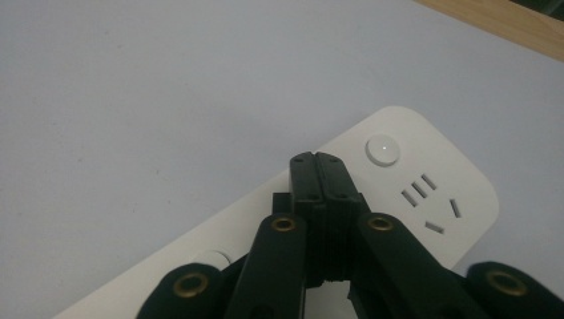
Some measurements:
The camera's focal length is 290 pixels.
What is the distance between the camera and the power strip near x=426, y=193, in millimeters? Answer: 118 mm
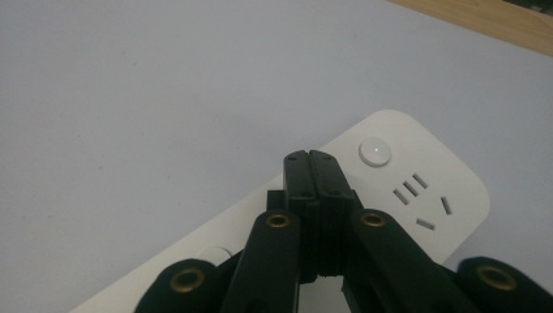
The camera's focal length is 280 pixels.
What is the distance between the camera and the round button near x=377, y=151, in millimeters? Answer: 127 mm
